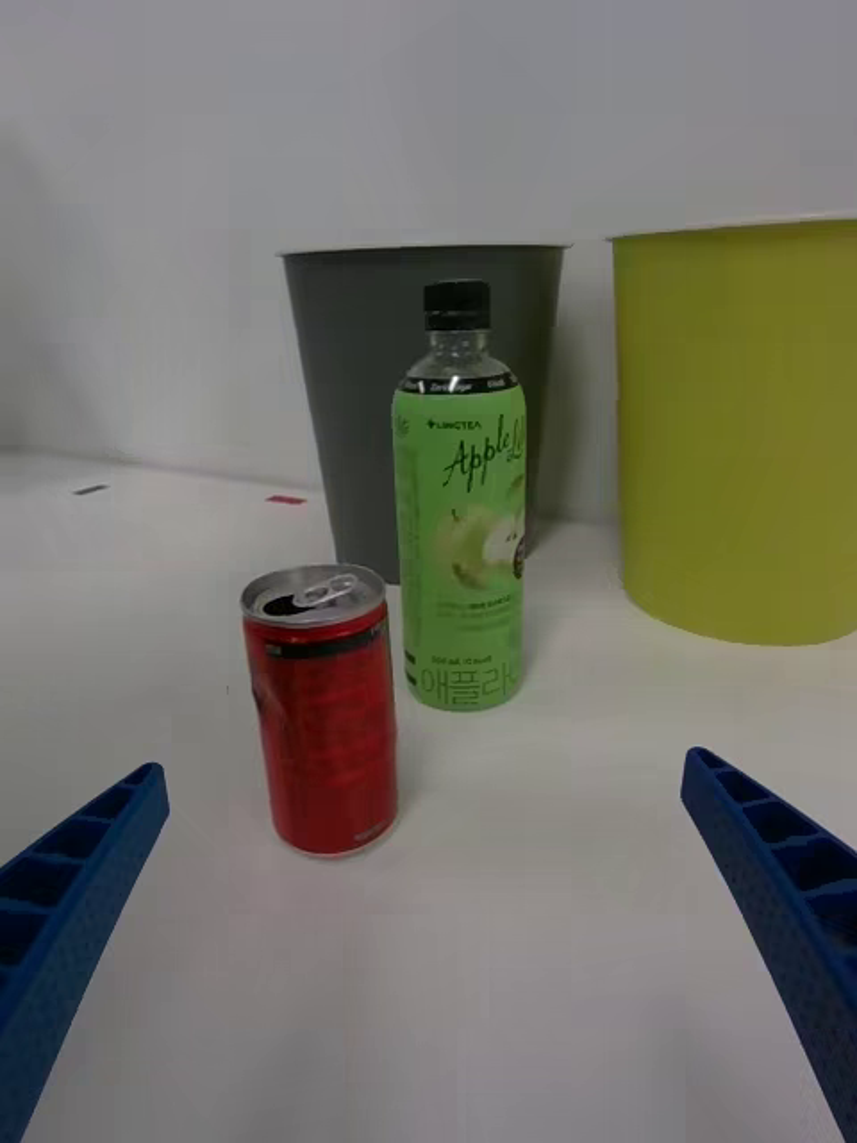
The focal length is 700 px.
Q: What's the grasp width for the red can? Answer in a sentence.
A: I'd put it at 5.1 centimeters.
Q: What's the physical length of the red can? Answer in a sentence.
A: I make the red can about 11.3 centimeters.
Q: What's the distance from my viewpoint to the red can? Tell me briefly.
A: Approximately 24.3 centimeters.
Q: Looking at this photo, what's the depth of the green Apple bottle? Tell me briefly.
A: 32.0 centimeters, roughly.
